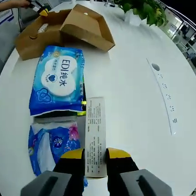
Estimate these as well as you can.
**Question:** gripper aperture needed for the slim printed carton at (96, 136) in mm?
**Answer:** 26 mm.

**Question:** What's the range from the camera to the slim printed carton at (96, 136) in mm?
**Answer:** 119 mm.

**Question:** What's the distance to the blue wipes pack at (59, 81) from the camera position in mm?
**Answer:** 173 mm.

